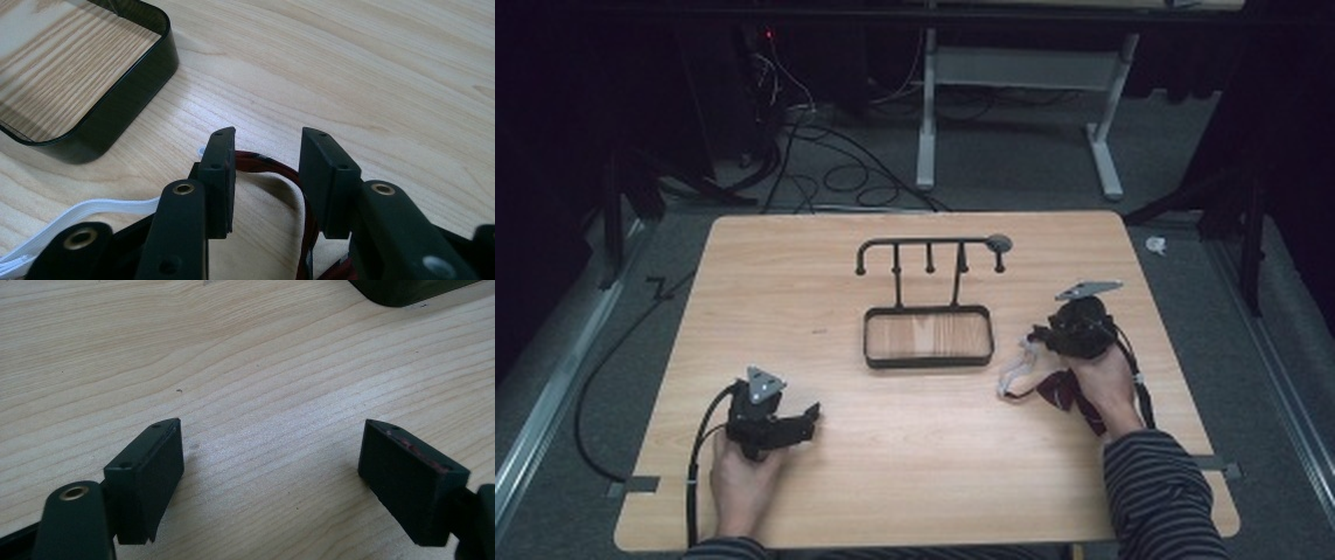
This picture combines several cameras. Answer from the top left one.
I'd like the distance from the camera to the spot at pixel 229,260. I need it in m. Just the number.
0.12
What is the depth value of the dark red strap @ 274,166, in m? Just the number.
0.13
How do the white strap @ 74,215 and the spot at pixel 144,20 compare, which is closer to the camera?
white strap @ 74,215
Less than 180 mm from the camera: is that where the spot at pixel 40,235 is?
yes
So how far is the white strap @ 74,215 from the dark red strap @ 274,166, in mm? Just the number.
100
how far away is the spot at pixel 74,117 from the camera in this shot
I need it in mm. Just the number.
140
